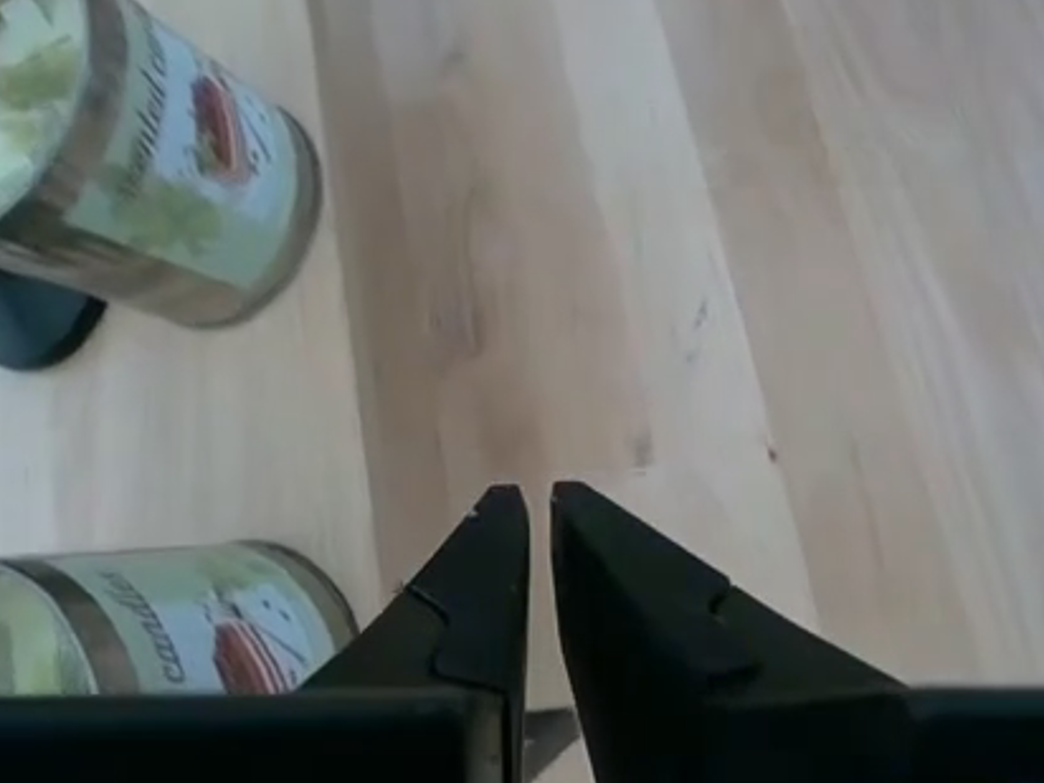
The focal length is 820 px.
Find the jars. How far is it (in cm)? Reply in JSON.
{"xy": [102, 135], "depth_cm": 17.2}
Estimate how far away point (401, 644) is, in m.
0.06
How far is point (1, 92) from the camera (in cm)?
19.9
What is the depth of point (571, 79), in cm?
38.0
